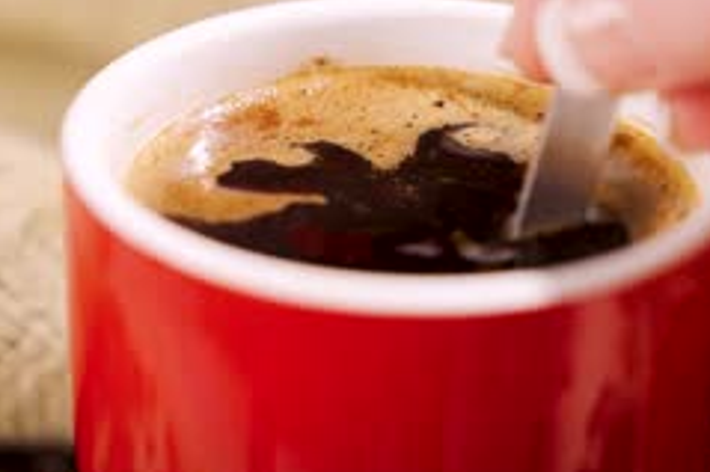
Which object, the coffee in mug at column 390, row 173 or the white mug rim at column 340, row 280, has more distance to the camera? The coffee in mug is further away.
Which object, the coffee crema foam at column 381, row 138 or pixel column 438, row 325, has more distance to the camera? The coffee crema foam at column 381, row 138 is further away.
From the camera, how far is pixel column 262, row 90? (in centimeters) That's 29.7 centimeters.
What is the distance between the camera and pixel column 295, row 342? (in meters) Pixel column 295, row 342 sits about 0.234 meters away.
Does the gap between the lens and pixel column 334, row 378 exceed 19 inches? no
